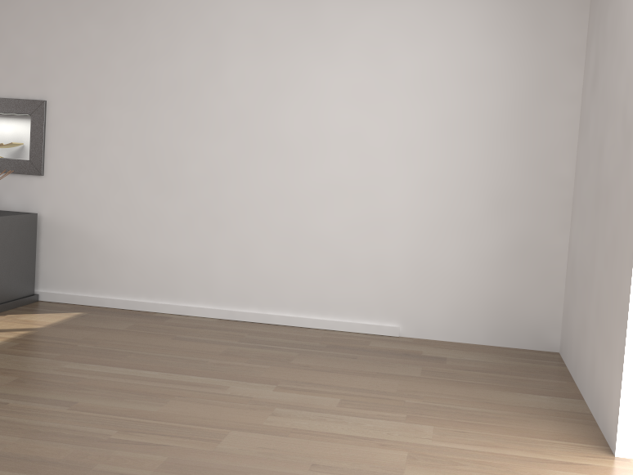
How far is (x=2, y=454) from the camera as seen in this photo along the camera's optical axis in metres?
2.54

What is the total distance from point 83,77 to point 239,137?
3.80 ft

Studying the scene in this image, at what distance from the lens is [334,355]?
13.4 ft

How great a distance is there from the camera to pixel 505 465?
8.71ft

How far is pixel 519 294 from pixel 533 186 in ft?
2.22

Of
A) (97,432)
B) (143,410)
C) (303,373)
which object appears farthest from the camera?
(303,373)

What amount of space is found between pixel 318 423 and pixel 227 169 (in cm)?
224

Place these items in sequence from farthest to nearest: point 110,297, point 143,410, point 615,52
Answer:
point 110,297
point 615,52
point 143,410

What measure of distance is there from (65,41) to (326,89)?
1.82 metres

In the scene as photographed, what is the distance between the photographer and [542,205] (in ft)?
14.4

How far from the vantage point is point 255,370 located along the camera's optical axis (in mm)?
3704

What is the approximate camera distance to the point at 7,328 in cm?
430

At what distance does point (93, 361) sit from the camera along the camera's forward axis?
3.71 meters

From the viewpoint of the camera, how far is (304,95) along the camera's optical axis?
15.2ft

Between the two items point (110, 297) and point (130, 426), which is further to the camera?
point (110, 297)

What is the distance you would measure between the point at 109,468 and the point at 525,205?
293 centimetres

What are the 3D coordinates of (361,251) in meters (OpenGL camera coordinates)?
(0.29, -0.09, -4.65)

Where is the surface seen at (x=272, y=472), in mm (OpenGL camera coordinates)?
(-148, -799, -2504)

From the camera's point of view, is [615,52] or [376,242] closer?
[615,52]

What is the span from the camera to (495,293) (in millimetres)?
4498

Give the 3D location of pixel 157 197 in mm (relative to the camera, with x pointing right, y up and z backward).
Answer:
(-1059, 269, -4900)

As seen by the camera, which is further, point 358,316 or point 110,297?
point 110,297

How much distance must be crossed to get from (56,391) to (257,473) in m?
1.20
